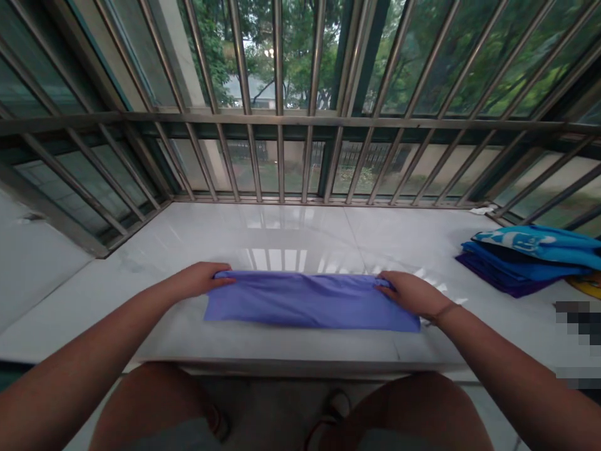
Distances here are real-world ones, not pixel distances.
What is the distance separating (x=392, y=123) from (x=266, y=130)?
42.6 cm

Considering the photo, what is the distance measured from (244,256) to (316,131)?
42.30 inches

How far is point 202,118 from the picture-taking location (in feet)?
1.931

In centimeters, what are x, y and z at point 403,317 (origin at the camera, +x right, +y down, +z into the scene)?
(22.4, 26.5, 44.4)

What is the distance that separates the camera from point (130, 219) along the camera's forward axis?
28.18 inches

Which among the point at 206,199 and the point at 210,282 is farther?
the point at 206,199

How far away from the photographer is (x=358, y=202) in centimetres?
90.4

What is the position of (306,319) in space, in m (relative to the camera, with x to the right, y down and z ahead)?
(0.012, 0.269, 0.436)

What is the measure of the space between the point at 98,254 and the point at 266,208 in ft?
2.035

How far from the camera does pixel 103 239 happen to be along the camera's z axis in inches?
23.99

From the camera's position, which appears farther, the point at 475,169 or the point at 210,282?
the point at 475,169

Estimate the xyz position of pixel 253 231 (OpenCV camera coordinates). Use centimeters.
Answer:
(-26.3, 4.1, 107.6)

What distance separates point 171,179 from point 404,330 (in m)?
1.083

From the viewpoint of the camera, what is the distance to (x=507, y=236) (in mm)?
534

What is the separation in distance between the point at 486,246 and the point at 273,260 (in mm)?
1095

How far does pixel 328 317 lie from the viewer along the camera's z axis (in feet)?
1.441

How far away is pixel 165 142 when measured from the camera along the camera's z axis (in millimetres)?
643

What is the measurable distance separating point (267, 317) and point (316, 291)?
0.130 m

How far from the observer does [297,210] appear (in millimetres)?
944

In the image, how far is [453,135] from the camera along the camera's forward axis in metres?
0.661
